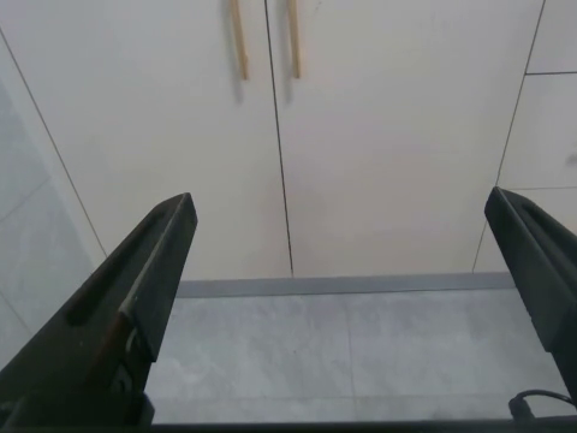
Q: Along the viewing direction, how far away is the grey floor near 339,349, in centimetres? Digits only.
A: 87.0
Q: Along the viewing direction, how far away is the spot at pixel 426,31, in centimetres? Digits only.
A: 57.6
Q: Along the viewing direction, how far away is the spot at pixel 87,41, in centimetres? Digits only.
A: 59.9
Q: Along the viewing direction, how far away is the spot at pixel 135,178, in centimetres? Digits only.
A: 74.3
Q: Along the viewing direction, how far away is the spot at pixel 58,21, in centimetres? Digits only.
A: 58.3
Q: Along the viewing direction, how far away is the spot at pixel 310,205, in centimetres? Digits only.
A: 77.3
